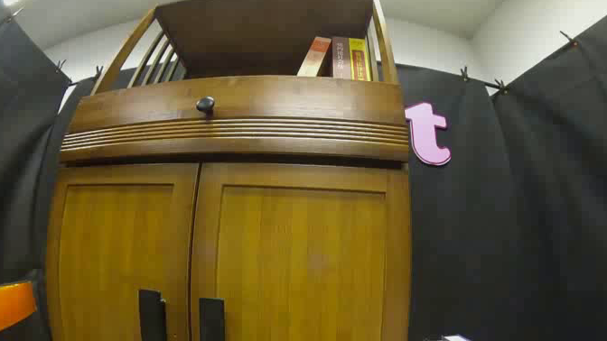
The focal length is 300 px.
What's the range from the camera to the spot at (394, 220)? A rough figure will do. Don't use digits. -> Three hundred fifty-five millimetres
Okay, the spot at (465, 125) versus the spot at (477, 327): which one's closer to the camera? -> The spot at (477, 327)
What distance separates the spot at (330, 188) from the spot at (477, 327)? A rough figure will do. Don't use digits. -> Eight hundred ninety-two millimetres
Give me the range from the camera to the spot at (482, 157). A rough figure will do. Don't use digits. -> One thousand one millimetres
